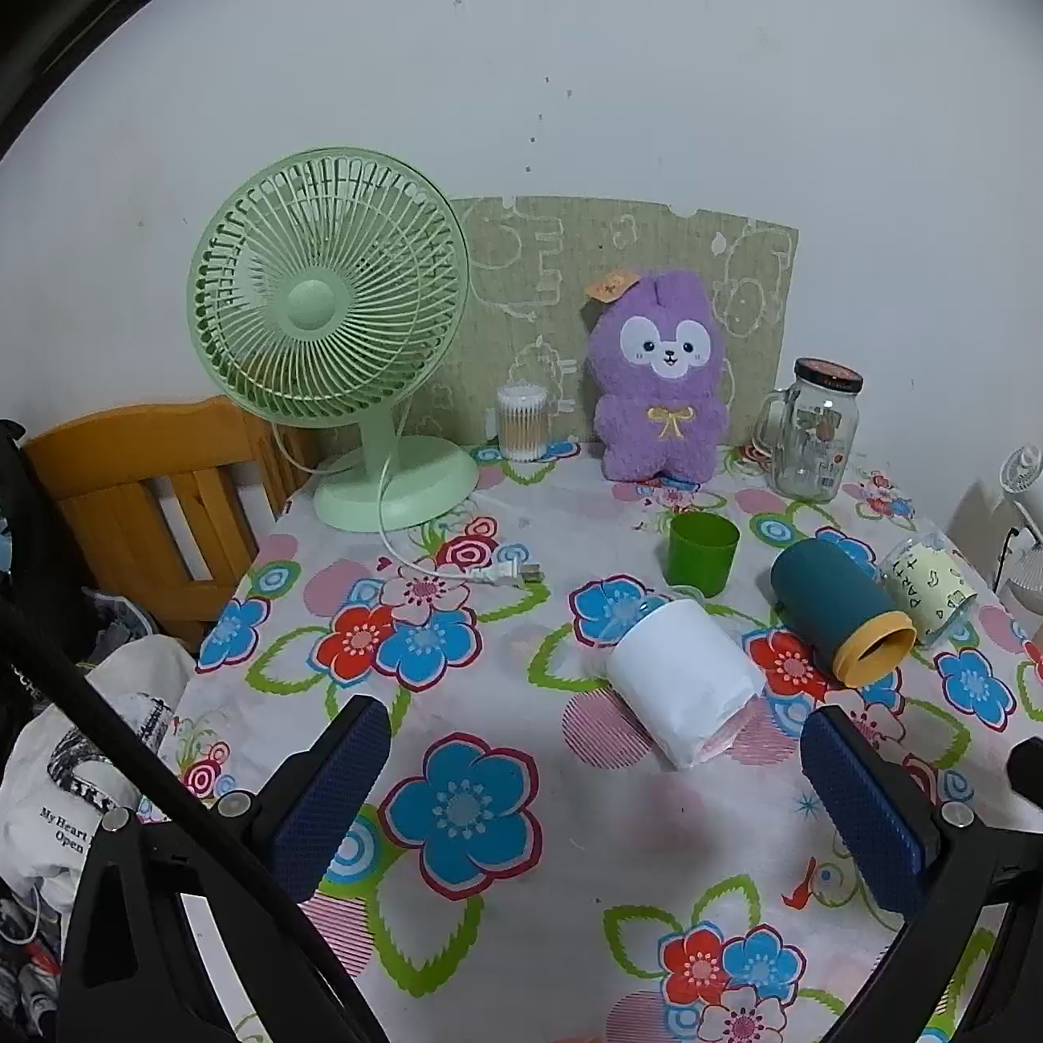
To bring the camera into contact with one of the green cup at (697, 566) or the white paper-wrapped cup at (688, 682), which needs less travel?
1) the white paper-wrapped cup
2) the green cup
1
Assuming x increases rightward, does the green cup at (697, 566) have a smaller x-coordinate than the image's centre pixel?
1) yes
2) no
2
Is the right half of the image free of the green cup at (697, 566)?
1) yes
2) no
2
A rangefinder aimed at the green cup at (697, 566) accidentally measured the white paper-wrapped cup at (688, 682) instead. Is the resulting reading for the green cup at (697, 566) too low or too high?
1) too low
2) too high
1
